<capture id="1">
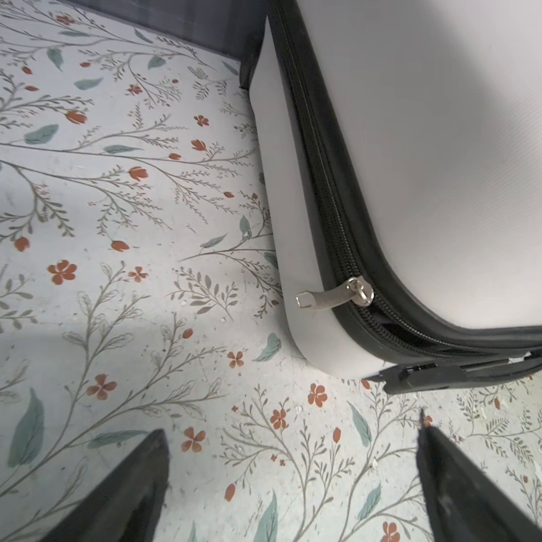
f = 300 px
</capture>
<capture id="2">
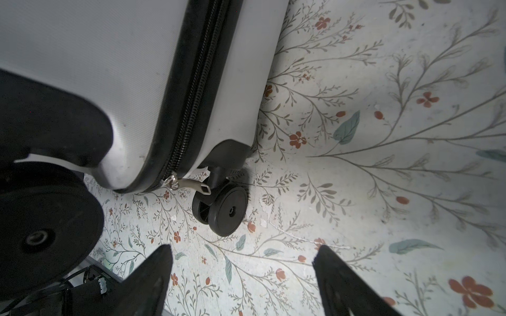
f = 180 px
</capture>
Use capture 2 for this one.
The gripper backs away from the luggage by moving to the right.
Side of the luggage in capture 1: right.
